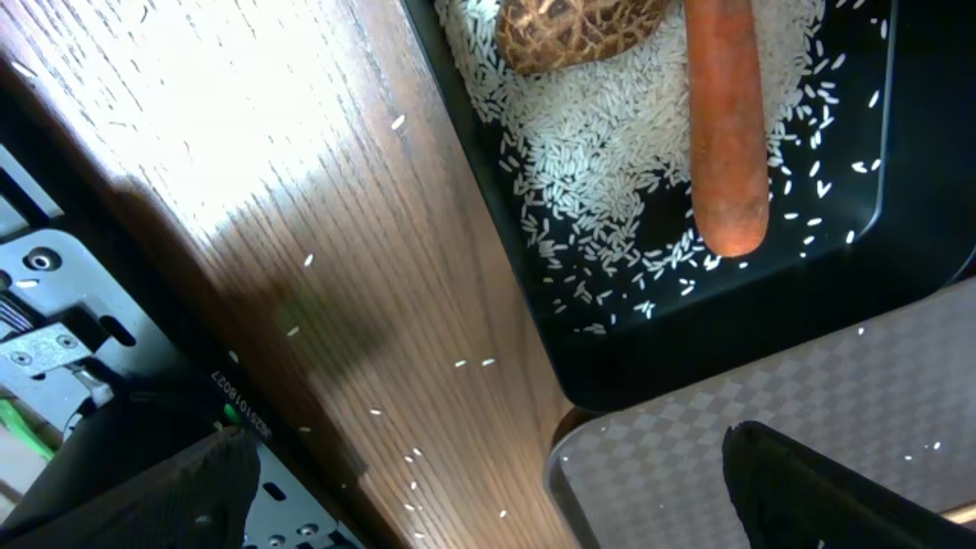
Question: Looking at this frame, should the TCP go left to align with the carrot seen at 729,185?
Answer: No

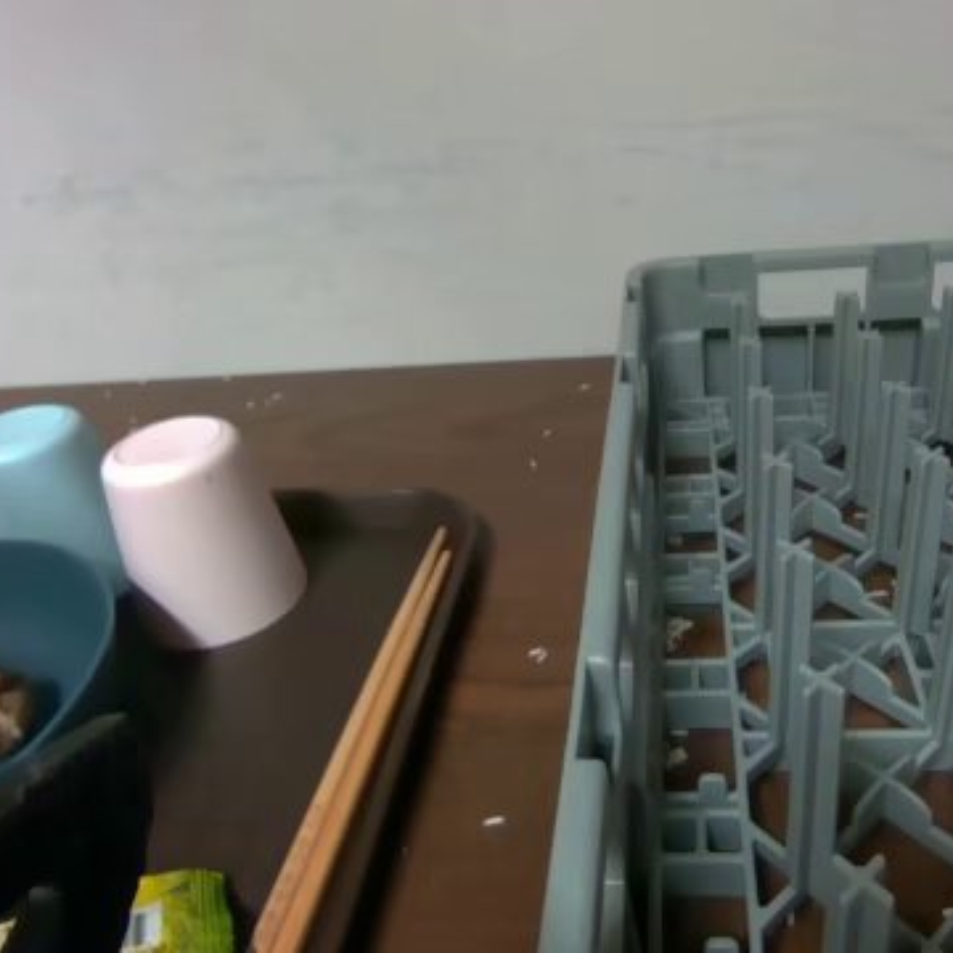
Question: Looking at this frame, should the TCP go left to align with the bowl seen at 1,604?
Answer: Yes

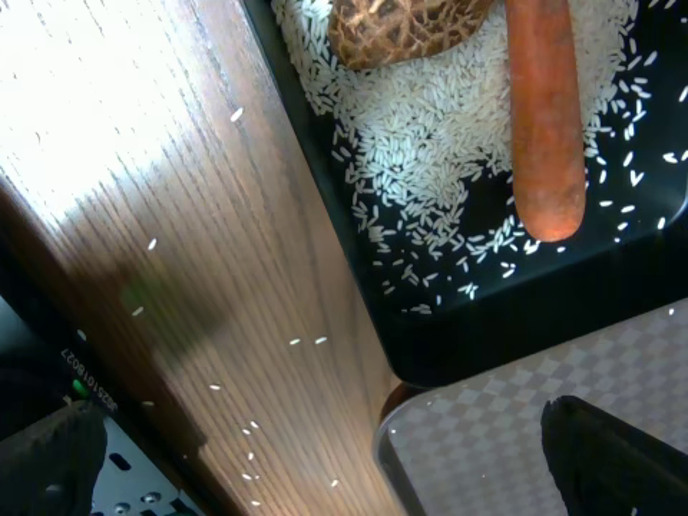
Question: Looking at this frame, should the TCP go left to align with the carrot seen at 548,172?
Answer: No

